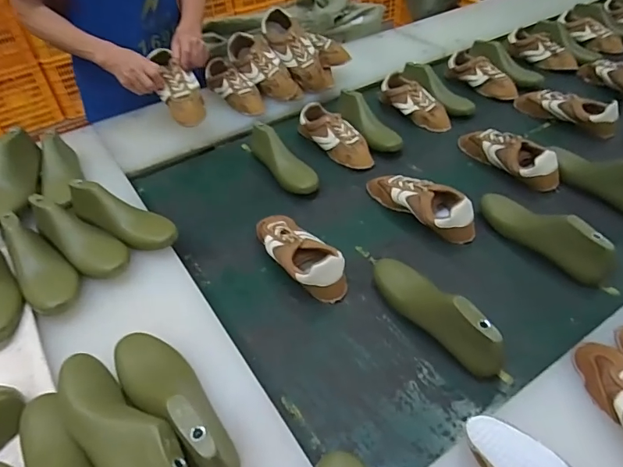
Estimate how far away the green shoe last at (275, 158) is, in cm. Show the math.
Edge pixels: (252, 128), (316, 192)
True size parallel to the image plane ~ 20.2 cm
Size in the image = sqrt((316 - 252)**2 + (192 - 128)**2) = 91 px
Focal length ~ 450 px
Depth = focal length * true size / size in the image = 450 * 20.2 / 91 = 99.9 cm
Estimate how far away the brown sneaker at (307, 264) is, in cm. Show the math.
Edge pixels: (261, 219), (346, 293)
True size parallel to the image plane ~ 20.3 cm
Size in the image = sqrt((346 - 261)**2 + (293 - 219)**2) = 113 px
Depth = focal length * true size / size in the image = 450 * 20.3 / 113 = 80.8 cm
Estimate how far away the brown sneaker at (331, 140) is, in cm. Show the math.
Edge pixels: (302, 109), (373, 166)
True size parallel to the image plane ~ 22.0 cm
Size in the image = sqrt((373 - 302)**2 + (166 - 109)**2) = 91 px
Depth = focal length * true size / size in the image = 450 * 22.0 / 91 = 108.8 cm
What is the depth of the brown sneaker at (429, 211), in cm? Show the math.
Edge pixels: (368, 181), (474, 239)
True size parallel to the image plane ~ 23.6 cm
Size in the image = sqrt((474 - 368)**2 + (239 - 181)**2) = 121 px
Depth = focal length * true size / size in the image = 450 * 23.6 / 121 = 87.8 cm
